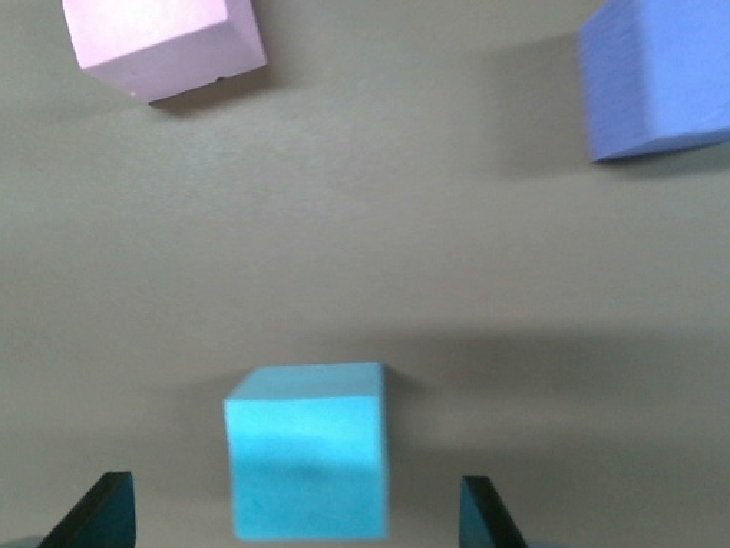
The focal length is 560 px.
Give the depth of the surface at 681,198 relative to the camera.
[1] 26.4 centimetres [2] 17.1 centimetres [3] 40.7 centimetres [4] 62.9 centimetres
1
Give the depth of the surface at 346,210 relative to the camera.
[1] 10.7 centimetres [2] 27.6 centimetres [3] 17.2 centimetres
2
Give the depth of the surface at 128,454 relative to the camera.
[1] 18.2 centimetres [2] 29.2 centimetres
2
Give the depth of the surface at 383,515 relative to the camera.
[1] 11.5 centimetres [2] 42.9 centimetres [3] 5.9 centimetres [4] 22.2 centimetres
4
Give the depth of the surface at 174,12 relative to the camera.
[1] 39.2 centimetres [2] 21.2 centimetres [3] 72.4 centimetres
2
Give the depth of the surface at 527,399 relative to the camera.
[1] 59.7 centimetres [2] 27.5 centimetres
2
